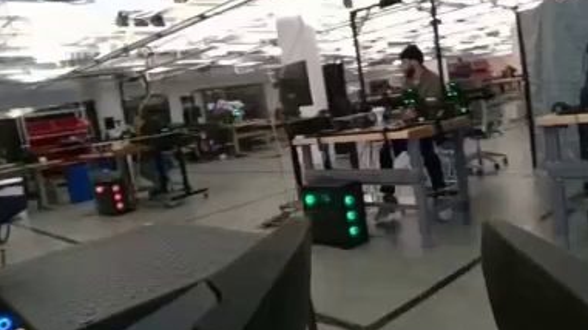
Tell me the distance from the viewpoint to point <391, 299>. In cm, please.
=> I'd say 272.8 centimeters.
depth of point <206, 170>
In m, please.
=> Looks like 5.625 meters.
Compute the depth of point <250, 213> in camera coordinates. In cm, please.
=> About 448.2 centimeters.
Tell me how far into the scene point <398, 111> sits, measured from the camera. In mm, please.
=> Roughly 3790 millimeters from the viewpoint.
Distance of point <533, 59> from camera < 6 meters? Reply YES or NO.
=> YES
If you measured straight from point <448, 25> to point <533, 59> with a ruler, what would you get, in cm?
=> Somewhere around 95.2 centimeters.
